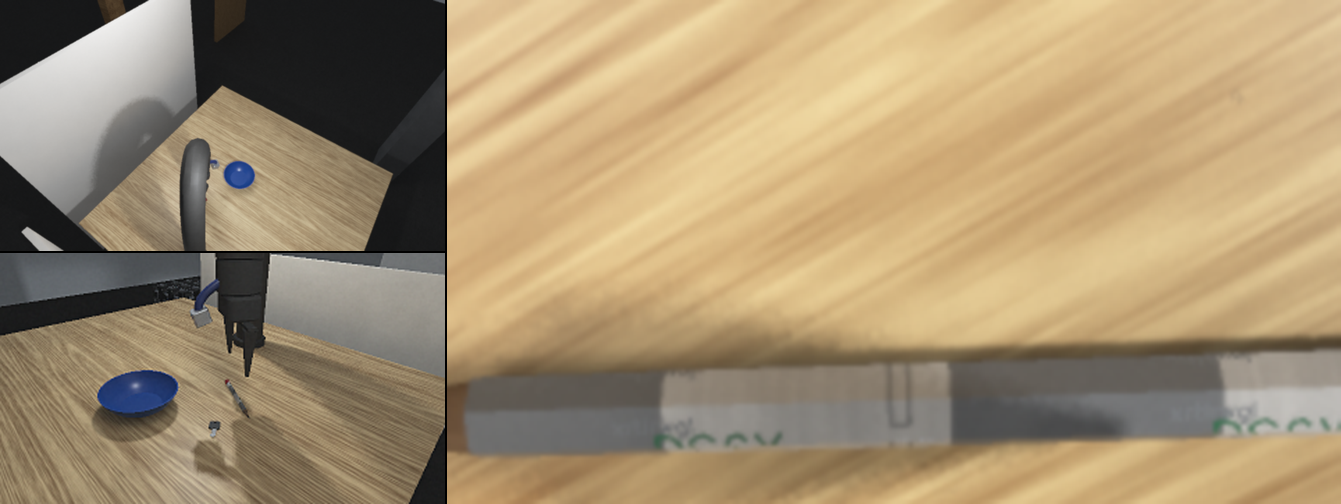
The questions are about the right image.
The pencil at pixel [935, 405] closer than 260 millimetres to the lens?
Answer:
Yes
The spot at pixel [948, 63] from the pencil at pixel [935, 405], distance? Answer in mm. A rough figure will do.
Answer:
36 millimetres
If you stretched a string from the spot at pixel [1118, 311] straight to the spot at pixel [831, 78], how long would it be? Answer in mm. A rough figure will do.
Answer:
41 millimetres
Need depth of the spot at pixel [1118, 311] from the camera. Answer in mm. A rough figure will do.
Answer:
161 millimetres
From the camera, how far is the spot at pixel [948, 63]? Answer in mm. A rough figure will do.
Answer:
153 millimetres
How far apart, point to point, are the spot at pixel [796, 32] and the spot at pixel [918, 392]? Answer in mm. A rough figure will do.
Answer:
40 millimetres
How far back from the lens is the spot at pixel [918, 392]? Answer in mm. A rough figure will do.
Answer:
155 millimetres
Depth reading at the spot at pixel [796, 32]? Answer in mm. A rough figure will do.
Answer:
152 millimetres
